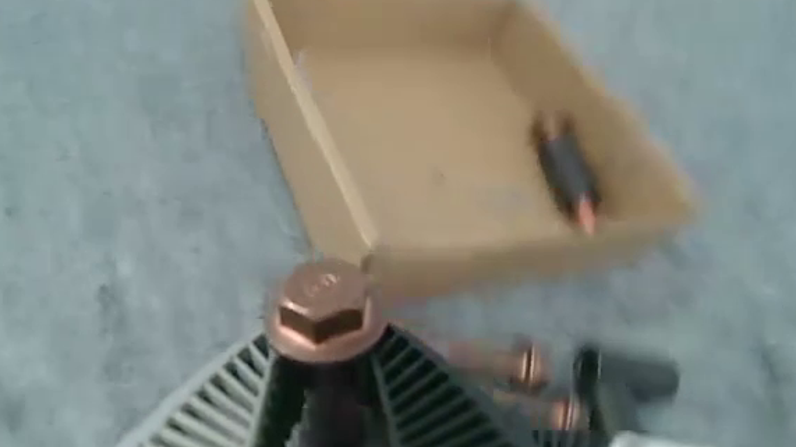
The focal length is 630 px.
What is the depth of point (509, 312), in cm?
22.5
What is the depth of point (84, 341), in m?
0.186
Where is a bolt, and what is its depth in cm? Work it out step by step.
Pixel: (322, 309)
Edges: (270, 337), (372, 289)
Size in the image = √((372 - 270)² + (337 - 289)²) = 113 px
Physical size ≈ 2.1 cm
Depth = focal length × physical size / size in the image = 630 × 2.1 / 113 = 11.7 cm
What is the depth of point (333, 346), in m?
0.111
